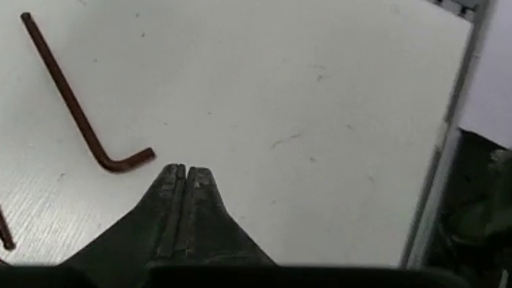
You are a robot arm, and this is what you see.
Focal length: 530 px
**Question:** Say whether the hex key located at column 113, row 164 is less than 0.2 metres from the pincer tips. Answer in JSON.
**Answer:** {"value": false}

